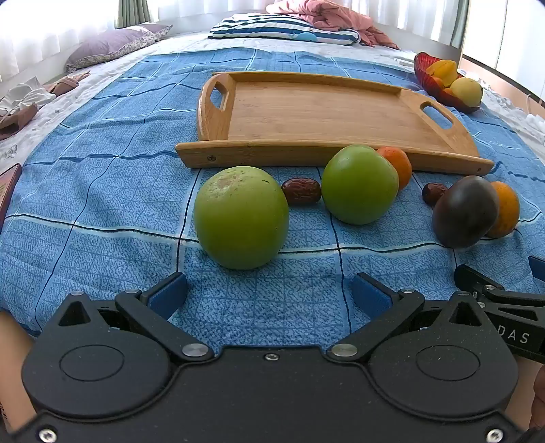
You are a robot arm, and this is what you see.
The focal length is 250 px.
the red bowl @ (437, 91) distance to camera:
45 centimetres.
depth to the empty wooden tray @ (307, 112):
31 centimetres.
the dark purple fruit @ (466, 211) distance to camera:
14 centimetres.
